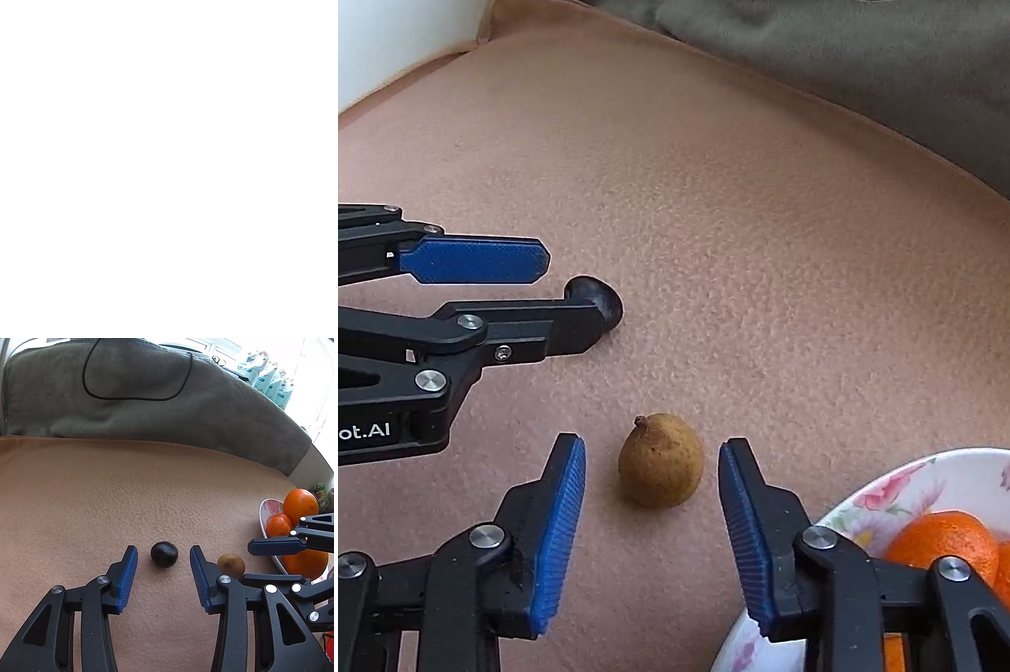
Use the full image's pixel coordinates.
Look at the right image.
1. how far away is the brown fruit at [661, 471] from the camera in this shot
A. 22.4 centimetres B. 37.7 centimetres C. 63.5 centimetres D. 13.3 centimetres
D. 13.3 centimetres
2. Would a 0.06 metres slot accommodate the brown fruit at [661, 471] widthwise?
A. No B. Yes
B. Yes
